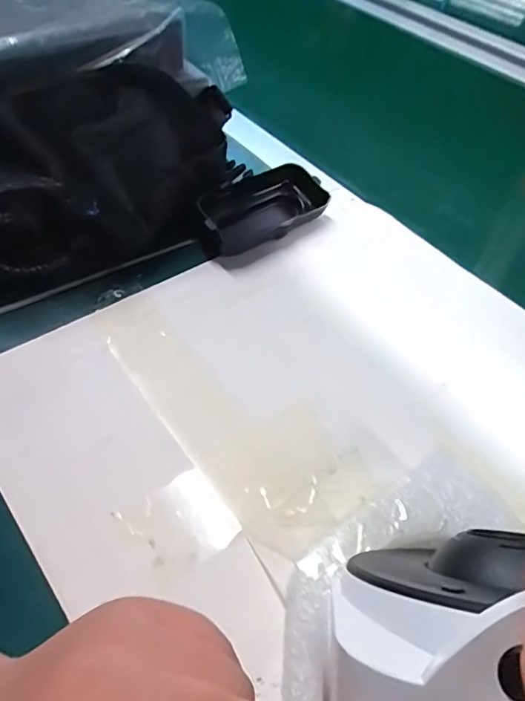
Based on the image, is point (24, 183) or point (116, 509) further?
point (24, 183)

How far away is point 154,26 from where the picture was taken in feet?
1.33

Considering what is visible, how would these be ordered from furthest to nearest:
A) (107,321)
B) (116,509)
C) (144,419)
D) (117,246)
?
(117,246) → (107,321) → (144,419) → (116,509)

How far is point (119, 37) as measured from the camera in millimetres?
398

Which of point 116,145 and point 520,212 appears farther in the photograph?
point 520,212

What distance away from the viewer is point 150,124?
1.161ft

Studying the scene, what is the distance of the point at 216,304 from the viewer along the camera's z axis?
13.54 inches

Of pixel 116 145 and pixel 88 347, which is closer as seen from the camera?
pixel 88 347

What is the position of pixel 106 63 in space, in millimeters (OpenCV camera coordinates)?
(-123, -227, 394)

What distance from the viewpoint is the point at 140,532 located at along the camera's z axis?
0.24m

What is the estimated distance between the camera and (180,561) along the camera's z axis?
23.7 centimetres

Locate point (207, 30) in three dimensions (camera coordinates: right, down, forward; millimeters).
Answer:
(-48, -281, 439)

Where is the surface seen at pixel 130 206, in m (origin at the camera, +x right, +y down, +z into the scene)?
(-0.096, -0.105, 0.362)

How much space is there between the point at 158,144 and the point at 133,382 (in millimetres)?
174

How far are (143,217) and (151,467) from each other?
190mm

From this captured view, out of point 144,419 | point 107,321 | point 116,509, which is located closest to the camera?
point 116,509

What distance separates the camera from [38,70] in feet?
1.19

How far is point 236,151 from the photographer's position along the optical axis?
17.73 inches

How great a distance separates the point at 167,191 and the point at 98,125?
0.241ft

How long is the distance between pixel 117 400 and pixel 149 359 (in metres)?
0.04

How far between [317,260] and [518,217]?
0.60 m

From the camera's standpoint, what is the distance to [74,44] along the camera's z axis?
38.1cm

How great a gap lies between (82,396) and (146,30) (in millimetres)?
306
